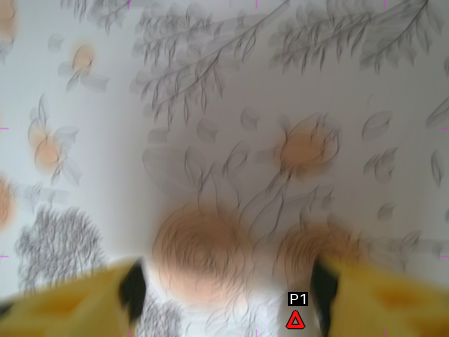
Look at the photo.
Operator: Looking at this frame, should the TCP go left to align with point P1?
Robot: No
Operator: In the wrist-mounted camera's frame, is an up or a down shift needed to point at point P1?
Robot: To aim directly at point P1, the end effector must shift, in its own camera frame, down.
